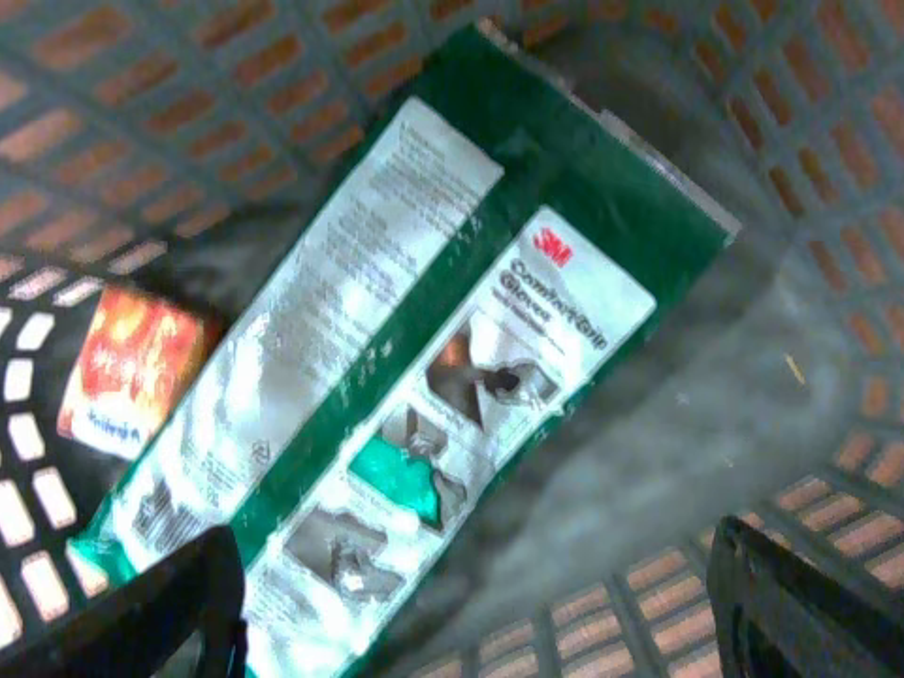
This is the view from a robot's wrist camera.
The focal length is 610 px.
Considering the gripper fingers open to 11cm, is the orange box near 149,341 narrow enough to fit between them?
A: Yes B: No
A
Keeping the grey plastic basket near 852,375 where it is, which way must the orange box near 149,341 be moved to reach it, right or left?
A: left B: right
B
